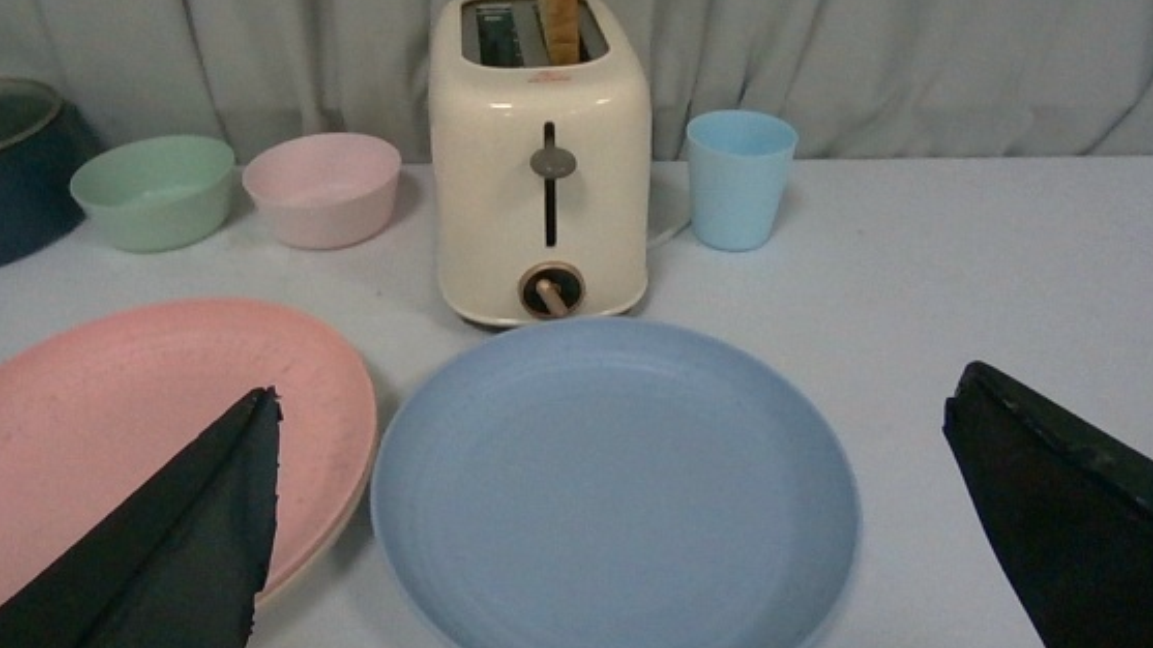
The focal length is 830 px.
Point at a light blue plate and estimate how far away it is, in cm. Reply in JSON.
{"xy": [617, 508], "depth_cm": 39.7}
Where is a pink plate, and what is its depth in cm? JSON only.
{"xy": [27, 458], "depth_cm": 42.6}
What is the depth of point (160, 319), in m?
0.495
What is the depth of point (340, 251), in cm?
61.7
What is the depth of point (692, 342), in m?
0.470
